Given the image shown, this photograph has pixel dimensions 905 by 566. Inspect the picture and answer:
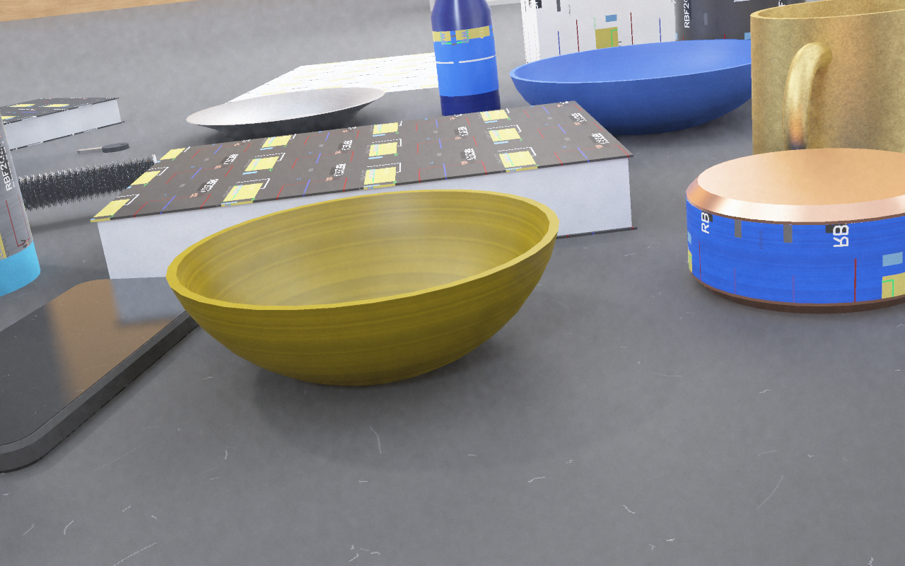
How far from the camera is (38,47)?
7.353ft

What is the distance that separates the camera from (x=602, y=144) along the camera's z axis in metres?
0.44

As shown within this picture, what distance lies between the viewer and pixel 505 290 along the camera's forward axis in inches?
10.89

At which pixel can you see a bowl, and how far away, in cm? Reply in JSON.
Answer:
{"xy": [645, 95], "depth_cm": 55.2}

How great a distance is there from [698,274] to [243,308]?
157 mm

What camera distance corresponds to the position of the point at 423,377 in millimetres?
302

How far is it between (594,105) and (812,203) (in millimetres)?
274

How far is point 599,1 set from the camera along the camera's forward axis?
83.1 centimetres

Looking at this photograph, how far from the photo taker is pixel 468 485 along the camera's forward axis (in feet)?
0.79

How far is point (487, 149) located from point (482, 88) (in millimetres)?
289

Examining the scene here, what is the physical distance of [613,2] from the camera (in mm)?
833

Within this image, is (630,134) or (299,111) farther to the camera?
(299,111)

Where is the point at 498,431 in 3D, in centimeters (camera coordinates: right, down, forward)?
(1.2, 3.9, 26.3)

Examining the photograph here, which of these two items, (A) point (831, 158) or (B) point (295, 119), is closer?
(A) point (831, 158)

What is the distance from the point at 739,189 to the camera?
329mm

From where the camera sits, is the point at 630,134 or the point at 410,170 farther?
the point at 630,134

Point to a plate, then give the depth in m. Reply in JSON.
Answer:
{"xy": [286, 110], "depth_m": 0.814}

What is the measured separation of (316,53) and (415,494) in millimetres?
1178

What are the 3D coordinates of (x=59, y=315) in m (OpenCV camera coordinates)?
(-0.145, 0.012, 0.371)
